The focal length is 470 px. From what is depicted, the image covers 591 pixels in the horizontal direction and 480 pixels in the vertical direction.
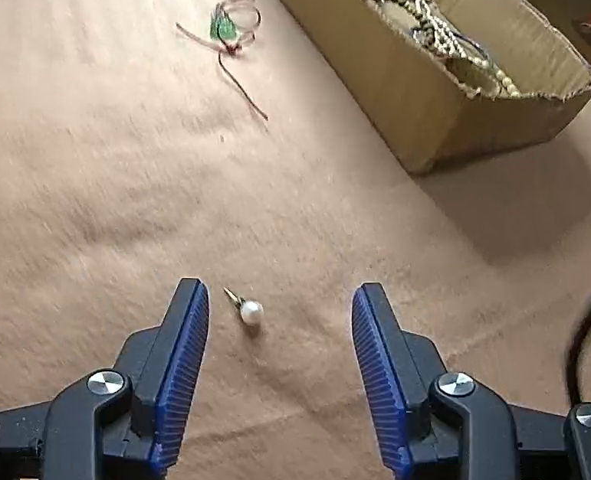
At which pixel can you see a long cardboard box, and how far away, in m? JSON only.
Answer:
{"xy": [380, 66], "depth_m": 0.234}

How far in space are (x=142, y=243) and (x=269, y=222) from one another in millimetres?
56

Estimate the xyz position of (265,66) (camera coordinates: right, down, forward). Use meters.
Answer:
(-0.017, -0.102, 0.264)

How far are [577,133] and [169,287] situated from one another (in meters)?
0.343

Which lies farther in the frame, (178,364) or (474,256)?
(474,256)

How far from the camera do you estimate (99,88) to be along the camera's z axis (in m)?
0.220

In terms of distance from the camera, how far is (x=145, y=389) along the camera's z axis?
3.15 inches

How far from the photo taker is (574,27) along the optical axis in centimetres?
144.2

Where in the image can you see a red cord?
(228, 32)

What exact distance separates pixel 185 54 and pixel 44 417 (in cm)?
22.7

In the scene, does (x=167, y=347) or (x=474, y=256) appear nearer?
(x=167, y=347)

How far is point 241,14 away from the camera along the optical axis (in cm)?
28.8

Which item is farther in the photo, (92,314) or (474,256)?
(474,256)

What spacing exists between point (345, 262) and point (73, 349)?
0.118 m

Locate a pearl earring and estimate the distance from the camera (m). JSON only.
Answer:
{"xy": [250, 311], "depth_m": 0.179}

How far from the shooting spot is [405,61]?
0.215 m

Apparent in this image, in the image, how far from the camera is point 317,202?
221 millimetres

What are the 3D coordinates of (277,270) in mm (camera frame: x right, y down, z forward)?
(-8, 13, 196)

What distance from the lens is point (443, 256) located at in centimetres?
22.6

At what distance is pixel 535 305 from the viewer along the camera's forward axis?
0.743 ft
